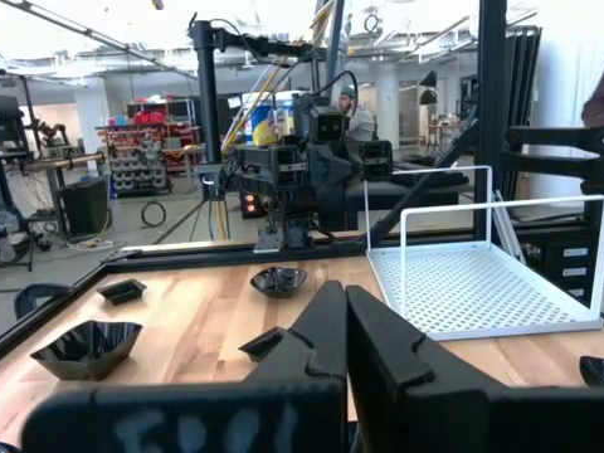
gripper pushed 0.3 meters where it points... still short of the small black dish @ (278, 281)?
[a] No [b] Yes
b
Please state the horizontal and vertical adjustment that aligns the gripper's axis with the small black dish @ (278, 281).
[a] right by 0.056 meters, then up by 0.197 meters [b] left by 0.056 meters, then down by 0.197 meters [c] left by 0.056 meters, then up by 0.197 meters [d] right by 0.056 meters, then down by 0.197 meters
b
